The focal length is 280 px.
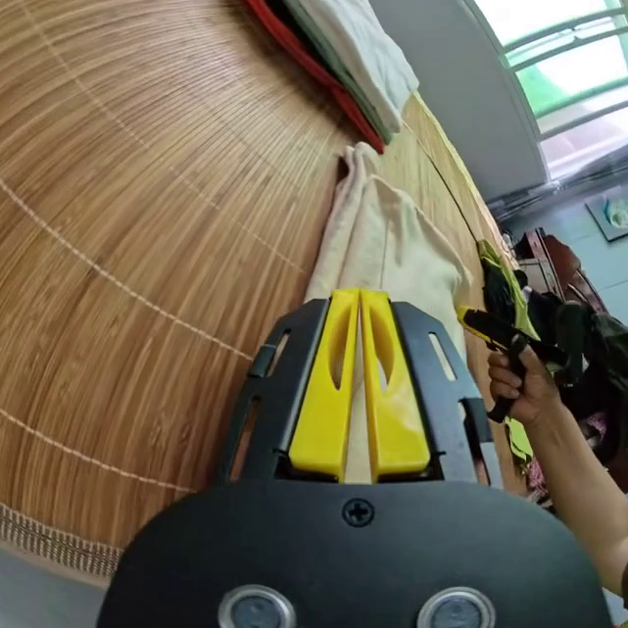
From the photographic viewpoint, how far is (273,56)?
235 millimetres

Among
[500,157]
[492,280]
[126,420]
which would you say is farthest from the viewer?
[500,157]

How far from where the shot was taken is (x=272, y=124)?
207 mm

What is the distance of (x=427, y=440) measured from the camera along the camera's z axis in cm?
6.4

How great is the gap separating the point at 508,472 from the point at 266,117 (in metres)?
0.722

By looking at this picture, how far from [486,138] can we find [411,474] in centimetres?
254.0

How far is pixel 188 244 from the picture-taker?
13.2 cm

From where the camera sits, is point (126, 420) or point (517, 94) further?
point (517, 94)

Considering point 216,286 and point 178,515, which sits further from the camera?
point 216,286

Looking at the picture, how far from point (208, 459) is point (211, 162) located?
0.535 feet

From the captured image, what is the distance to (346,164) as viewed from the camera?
275 millimetres

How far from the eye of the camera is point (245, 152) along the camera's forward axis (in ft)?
0.577

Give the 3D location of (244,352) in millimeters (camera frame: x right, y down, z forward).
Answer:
(-35, 19, 138)

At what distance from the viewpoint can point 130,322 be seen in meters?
0.104

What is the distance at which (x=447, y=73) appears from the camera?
52.49 inches

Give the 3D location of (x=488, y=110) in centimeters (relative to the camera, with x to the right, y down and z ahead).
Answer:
(126.8, -154.6, 145.4)

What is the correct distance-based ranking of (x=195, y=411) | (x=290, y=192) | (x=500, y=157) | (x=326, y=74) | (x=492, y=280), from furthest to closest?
(x=500, y=157) → (x=492, y=280) → (x=326, y=74) → (x=290, y=192) → (x=195, y=411)

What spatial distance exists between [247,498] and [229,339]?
0.091m

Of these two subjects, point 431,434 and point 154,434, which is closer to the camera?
point 431,434

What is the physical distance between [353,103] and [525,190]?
103.33 inches

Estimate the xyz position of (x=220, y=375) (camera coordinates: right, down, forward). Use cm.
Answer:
(-4.4, 2.9, 12.6)

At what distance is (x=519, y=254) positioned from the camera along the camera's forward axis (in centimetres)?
189.7

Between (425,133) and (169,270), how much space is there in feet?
3.001
